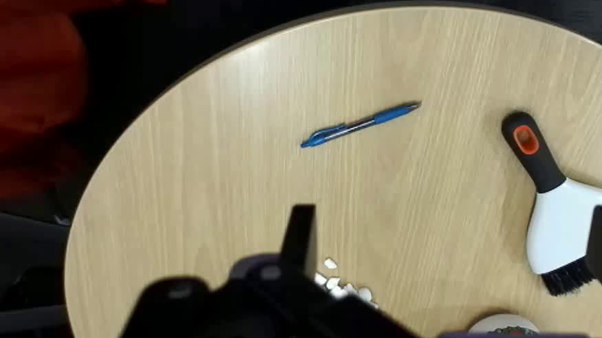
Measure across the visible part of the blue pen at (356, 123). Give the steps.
Physical size ≈ 13.8 cm
Opposite edges: (301, 143), (419, 102)
Apparent size = √((419 − 301)² + (143 − 102)²) = 125 px
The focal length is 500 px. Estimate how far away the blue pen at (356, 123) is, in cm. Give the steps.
Distance = focal length × physical size ÷ apparent size = 500 × 13.8 ÷ 125 = 55.2 cm
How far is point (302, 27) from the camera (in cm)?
49.9
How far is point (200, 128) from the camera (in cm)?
55.0
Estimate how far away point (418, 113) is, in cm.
56.0
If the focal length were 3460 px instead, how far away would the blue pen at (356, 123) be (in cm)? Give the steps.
Distance = focal length × physical size ÷ apparent size = 3460 × 13.8 ÷ 125 = 382.0 cm
